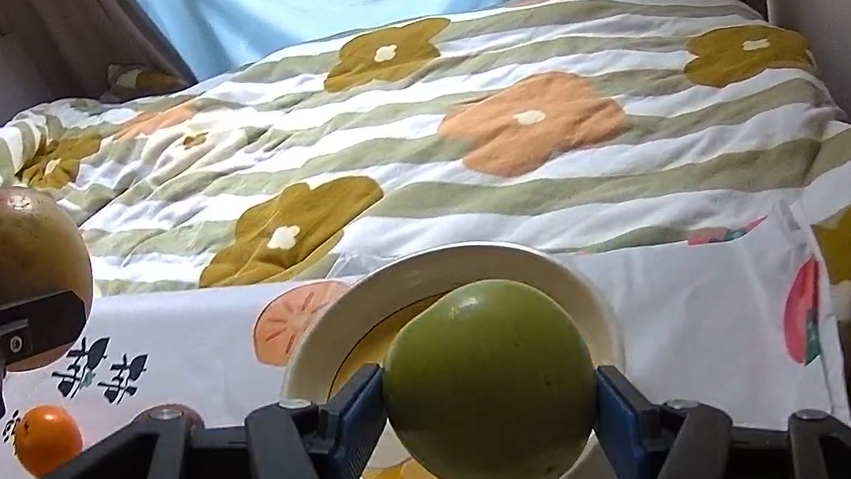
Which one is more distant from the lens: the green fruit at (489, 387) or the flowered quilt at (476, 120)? Farther: the flowered quilt
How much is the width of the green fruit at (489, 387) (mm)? It measures about 47 mm.
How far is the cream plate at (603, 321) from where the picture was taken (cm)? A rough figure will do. Estimated at 33 cm.
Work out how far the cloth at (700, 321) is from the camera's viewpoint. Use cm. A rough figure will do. I'd say 35 cm.
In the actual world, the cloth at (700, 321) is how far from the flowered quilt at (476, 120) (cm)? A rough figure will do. 66 cm or so.
